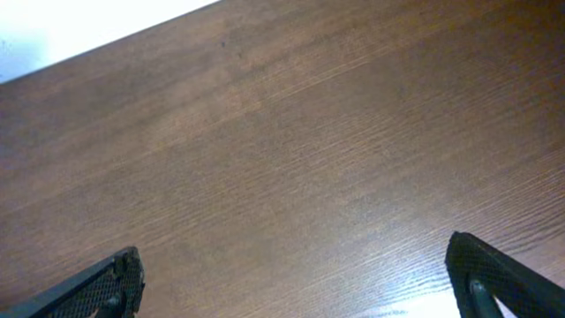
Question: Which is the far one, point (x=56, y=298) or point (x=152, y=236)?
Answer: point (x=152, y=236)

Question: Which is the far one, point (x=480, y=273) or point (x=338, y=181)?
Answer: point (x=338, y=181)

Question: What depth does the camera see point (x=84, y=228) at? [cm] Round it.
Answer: 31

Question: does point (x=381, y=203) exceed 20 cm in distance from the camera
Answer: Yes

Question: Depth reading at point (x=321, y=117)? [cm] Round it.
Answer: 34

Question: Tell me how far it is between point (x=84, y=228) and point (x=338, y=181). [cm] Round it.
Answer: 29

